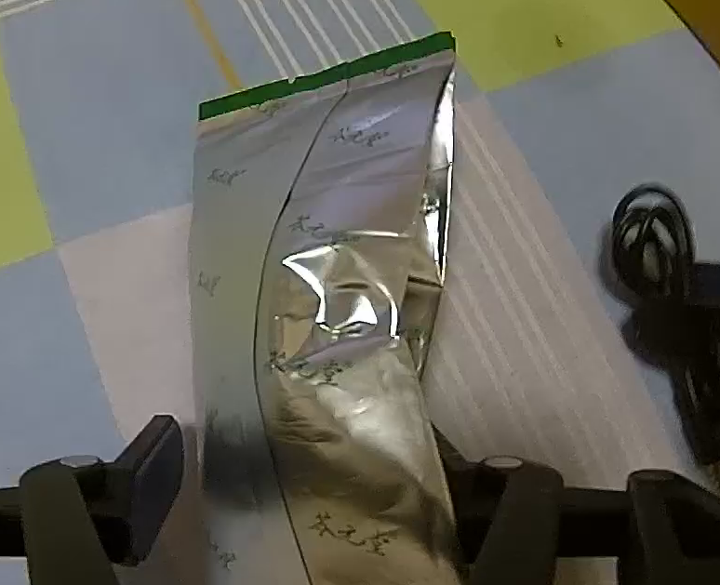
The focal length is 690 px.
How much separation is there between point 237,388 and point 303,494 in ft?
0.068

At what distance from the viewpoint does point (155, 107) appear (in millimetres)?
208

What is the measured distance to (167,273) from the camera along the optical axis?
0.192 meters

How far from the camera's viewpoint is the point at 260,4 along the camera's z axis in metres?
0.227

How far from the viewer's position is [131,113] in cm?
20.6

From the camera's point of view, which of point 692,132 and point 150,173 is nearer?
point 150,173

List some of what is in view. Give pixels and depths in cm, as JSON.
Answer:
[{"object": "foil pouch", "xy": [336, 267], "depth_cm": 11.3}]

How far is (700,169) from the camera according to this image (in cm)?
23.3

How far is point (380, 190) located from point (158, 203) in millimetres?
99

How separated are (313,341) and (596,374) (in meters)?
0.123

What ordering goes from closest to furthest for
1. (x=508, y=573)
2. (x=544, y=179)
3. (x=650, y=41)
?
1. (x=508, y=573)
2. (x=544, y=179)
3. (x=650, y=41)

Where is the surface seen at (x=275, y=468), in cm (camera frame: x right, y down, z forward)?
(-1.3, 2.8, 10.6)

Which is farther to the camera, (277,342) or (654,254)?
(654,254)

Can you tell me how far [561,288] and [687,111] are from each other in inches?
3.94

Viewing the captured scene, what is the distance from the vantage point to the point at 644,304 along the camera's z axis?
0.193 m

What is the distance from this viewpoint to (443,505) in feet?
0.328

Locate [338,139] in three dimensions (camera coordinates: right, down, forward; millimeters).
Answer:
(-4, -29, 129)

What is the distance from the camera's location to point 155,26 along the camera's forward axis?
21.8 centimetres
